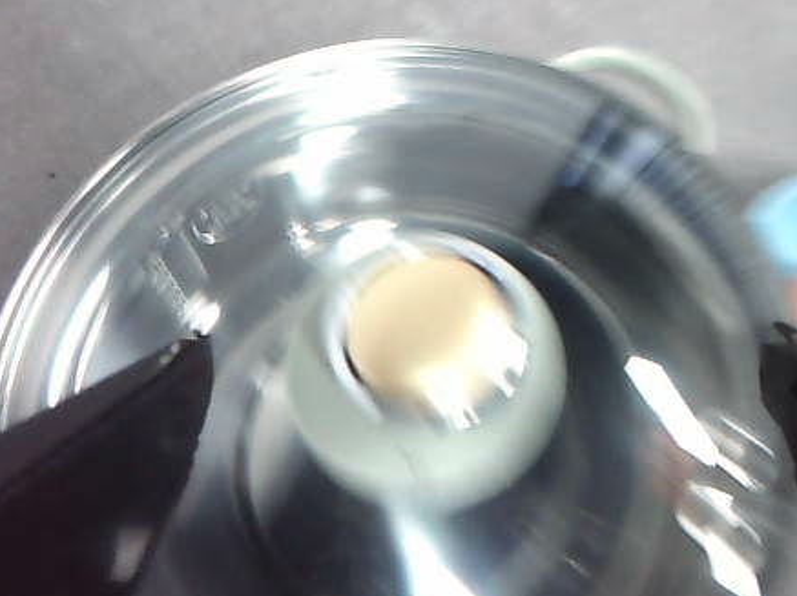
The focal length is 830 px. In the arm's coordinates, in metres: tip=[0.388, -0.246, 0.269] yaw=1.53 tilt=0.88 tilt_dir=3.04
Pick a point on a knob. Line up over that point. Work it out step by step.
Knob: pixel (429, 376)
Spot straight below the gripper: (465, 465)
Error right in the picture ≈ -0.010 m
Error up in the picture ≈ 0.016 m
Picture right, in the arm's axes = (cos(yaw), sin(yaw)) = (cos(1.53), sin(1.53)) = (0.041, 0.999)
Picture up, in the arm's axes = (-sin(yaw), cos(yaw)) = (-0.999, 0.041)
Move = error right × picture right + error up × picture up = -0.010 × (0.041, 0.999) + 0.016 × (-0.999, 0.041) = (-0.016, -0.009) m
New position = tip + move = (0.388, -0.246) + (-0.016, -0.009) = (0.372, -0.255) m
Distance to move = √((-0.016)² + (-0.009)²) = 0.018 m
Lined up before moving (within 0.02 m)? 0.018 < 0.02, so yes
